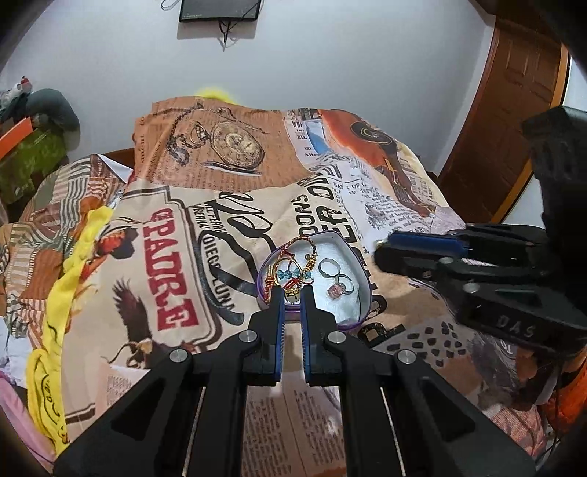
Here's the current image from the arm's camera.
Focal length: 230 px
is point (259,287) nearer to camera compared to point (342,203) Yes
Between point (379,184) and point (329,377), which is nearer the lens? Reply in plain English. point (329,377)
Between point (161,136) and point (102,220), which is at greater depth? Reply in plain English. Point (161,136) lies farther out.
distance from point (342,203) to point (182,250), in centimetres? Reply in plain English. 22.5 cm
Say the depth of point (182,250). Measure in centimetres. Reply in plain English. I'd say 20.3 cm.
what is distance between point (161,136) and point (102,220)
Measure in centimetres. Reply in plain English. Roughly 19.3 cm in a straight line.
how far is it point (259,287) to point (329,377)
Measure in centimetres. Reply in plain English. 11.9 cm or so.
